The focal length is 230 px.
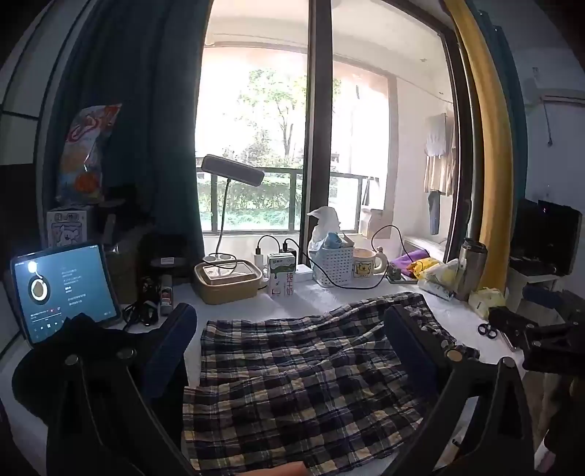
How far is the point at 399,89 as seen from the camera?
1.819 m

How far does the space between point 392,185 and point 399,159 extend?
306mm

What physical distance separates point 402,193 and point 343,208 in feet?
2.286

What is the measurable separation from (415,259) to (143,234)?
890 millimetres

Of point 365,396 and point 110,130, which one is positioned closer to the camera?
point 365,396

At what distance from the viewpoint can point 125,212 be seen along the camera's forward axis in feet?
1.507

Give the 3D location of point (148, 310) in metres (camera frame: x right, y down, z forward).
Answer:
(-0.300, 0.144, 0.398)

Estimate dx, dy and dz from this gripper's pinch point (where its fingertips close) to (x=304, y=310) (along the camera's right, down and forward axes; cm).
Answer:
(3.7, 12.2, 37.7)

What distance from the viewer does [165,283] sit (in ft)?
1.449

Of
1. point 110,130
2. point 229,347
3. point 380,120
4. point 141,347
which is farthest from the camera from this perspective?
point 380,120

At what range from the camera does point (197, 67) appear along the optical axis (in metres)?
0.376

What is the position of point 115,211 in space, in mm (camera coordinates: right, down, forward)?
(-431, -78, 434)

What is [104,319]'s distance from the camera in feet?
1.065

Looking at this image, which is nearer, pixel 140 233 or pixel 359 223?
pixel 140 233

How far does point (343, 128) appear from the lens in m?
2.033

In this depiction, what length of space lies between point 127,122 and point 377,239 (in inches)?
94.60

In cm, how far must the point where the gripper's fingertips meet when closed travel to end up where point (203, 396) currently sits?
21.7

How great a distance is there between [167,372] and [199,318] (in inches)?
16.08

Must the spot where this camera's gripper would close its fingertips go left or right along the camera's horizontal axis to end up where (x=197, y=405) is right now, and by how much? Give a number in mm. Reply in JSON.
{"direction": "left", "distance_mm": 113}

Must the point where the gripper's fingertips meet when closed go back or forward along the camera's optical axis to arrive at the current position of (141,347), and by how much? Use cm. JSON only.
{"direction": "back", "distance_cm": 6.5}

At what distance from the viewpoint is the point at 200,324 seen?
16.41 inches

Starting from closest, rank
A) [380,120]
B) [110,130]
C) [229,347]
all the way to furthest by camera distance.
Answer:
[229,347]
[110,130]
[380,120]

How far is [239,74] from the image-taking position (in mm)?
1328

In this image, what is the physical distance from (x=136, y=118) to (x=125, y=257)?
1.248 ft

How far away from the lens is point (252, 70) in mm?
1336

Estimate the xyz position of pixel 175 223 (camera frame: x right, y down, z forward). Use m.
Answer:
(-0.292, -0.049, 0.527)

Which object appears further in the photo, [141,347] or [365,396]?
[365,396]
